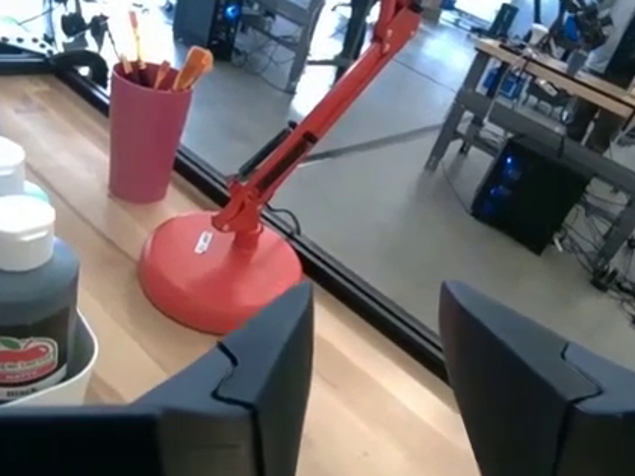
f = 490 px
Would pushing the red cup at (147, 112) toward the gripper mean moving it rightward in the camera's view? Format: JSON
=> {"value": "yes"}
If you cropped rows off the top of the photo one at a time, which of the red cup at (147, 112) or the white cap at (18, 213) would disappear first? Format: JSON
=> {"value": "the red cup"}
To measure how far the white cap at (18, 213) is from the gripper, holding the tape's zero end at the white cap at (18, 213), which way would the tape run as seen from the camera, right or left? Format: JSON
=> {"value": "right"}
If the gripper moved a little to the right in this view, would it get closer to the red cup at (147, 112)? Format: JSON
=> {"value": "no"}
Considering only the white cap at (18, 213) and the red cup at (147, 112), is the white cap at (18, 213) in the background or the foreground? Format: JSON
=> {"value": "the foreground"}
